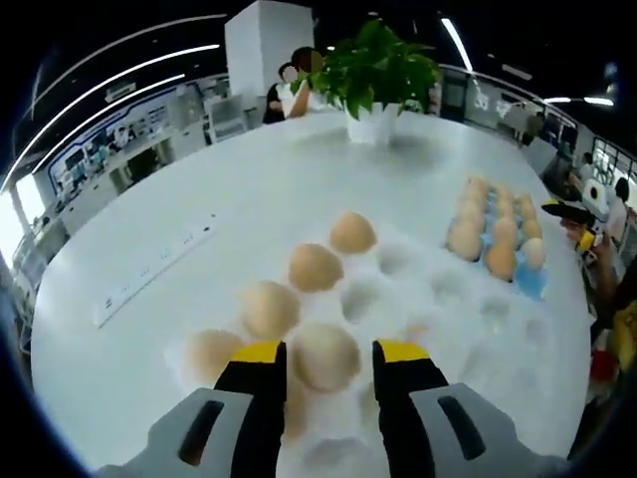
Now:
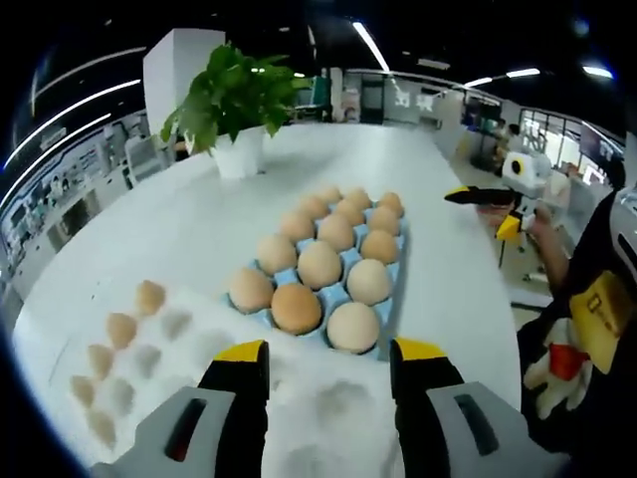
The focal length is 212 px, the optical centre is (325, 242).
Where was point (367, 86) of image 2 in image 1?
[450, 82]
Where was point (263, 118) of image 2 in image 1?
[403, 96]
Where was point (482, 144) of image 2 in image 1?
[556, 166]
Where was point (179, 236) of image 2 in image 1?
[332, 184]
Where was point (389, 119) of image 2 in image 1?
[469, 119]
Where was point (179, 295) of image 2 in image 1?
[391, 234]
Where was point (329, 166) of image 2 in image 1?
[452, 156]
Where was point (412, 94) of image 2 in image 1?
[492, 98]
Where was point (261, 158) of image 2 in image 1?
[392, 132]
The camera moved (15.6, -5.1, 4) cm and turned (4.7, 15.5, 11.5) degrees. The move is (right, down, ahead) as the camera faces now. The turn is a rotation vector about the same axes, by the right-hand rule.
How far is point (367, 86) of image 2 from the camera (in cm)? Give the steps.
Match in image 1: (450, 82)
Lens distortion: too large to triangulate
Depth ≈ 440.8 cm
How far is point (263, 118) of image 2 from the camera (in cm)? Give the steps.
Match in image 1: (403, 96)
Lens distortion: too large to triangulate
Depth ≈ 40.6 cm
